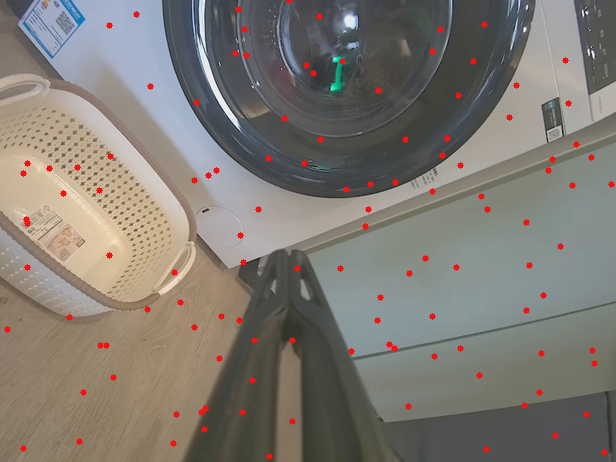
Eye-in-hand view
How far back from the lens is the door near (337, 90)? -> ~499 mm
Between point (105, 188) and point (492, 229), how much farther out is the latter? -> ~80 mm
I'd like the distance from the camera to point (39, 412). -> ~379 mm
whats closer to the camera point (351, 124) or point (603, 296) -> point (351, 124)
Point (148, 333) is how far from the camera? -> ~554 mm
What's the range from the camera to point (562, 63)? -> ~420 mm
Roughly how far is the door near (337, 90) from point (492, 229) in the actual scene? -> ~392 mm
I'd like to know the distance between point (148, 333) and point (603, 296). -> ~939 mm
